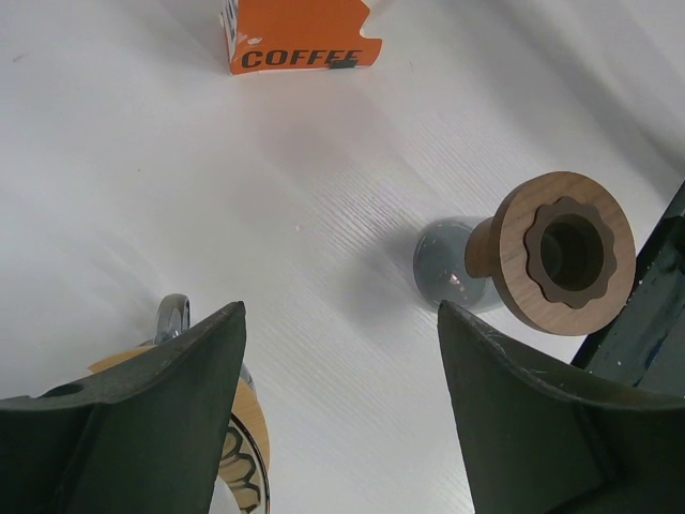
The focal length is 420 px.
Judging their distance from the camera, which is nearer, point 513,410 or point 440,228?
point 513,410

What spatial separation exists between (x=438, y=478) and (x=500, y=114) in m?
0.348

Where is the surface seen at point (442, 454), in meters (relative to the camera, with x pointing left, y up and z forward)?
(-0.086, -0.173, 0.370)

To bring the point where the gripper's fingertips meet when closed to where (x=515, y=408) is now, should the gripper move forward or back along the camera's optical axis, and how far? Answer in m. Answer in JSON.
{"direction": "back", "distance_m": 0.067}

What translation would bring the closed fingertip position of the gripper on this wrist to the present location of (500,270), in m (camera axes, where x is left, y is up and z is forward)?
(-0.090, 0.012, 0.089)

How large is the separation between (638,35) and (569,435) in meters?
0.577

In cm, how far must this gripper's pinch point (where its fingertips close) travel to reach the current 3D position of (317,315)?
20.2

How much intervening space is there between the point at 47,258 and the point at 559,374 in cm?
33.8

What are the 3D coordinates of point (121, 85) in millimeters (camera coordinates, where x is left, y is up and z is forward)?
(174, 136, 321)

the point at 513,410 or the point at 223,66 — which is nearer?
the point at 513,410

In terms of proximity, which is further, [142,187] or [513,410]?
[142,187]

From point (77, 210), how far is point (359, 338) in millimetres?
239

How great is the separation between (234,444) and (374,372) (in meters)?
0.198

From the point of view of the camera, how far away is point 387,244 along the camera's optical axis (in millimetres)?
370

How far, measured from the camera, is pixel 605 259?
0.836ft

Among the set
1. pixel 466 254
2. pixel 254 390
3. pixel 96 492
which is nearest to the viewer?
pixel 96 492

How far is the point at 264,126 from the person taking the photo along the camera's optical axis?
1.143 ft

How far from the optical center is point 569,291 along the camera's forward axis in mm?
247

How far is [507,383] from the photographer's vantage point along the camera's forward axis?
86mm

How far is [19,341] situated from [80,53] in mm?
217

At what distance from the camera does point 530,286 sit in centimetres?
24.1

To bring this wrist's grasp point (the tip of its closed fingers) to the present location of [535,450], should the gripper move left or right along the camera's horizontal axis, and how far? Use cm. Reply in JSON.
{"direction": "right", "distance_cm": 3.6}

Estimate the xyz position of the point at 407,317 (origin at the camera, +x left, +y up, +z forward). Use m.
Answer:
(-0.054, -0.051, 0.370)

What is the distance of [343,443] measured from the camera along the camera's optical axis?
0.346 meters

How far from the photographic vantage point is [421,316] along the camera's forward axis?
37.4cm

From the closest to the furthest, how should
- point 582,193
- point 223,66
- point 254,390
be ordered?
1. point 582,193
2. point 254,390
3. point 223,66

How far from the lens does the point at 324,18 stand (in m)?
0.287
